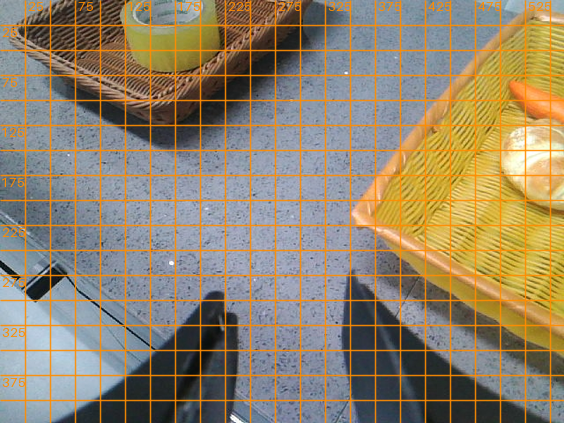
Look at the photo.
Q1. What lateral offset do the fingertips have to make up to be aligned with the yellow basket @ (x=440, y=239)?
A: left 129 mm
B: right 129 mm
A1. B

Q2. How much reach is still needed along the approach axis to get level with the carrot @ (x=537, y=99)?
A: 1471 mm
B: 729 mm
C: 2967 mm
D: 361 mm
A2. D

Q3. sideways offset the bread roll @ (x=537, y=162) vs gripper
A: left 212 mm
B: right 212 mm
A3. B

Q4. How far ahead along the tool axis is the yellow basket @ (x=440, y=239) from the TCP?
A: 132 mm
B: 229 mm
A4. B

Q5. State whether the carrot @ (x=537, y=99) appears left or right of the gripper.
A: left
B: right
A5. B

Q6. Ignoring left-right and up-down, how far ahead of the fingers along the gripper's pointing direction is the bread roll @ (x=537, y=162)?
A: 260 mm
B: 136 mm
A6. A

